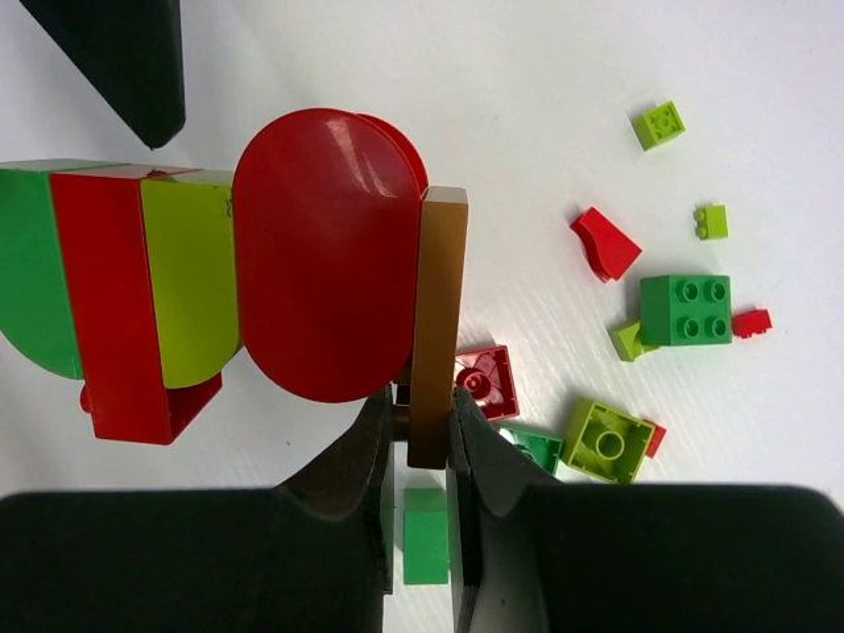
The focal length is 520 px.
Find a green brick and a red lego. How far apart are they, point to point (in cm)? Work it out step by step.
Green brick: at (683, 306), depth ≈ 22.8 cm
Red lego: at (611, 251), depth ≈ 24.0 cm
Gap across the image ≈ 3.8 cm
Depth gap = 24.0 − 22.8 = 1.2 cm
Straight-line distance = √(gap across the image² + depth gap²) = √(3.8² + 1.2²) = 4.0 cm
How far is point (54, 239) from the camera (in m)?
0.11
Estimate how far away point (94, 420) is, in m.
0.12
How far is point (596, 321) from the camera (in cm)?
25.4
